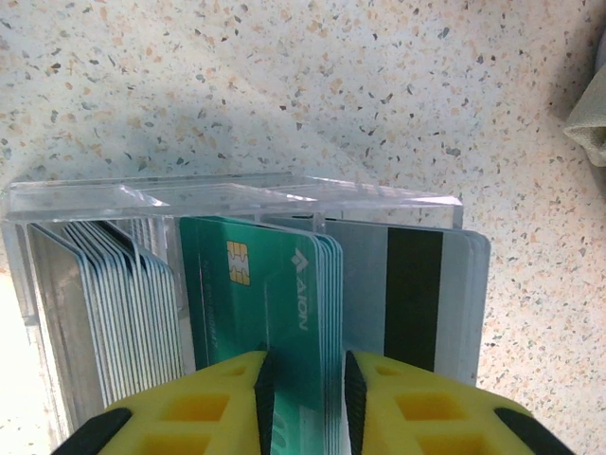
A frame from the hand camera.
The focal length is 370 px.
distance from camera to the point at (545, 58)? Give it in cm. Round it. Reply in plain English. It's 16 cm away.
How far is the point at (533, 228) from me, looking through this camera? Give it in cm. Round it. Reply in plain English. Somewhere near 18 cm.
what is distance between the point at (545, 58) and the point at (533, 228)
Give it in cm. Round it. Reply in plain English. Close to 8 cm.
What's the range from the camera to the point at (348, 181)? Give it in cm. Round it. Reply in plain English. 15 cm from the camera.
Give me the direct distance from the point at (348, 181) to the point at (465, 53). Give it in cm. Round it. Reply in plain English. approx 7 cm
How far is the point at (497, 300) to the point at (403, 130)? Give it in cm. Round it. Reply in plain English. Around 10 cm.
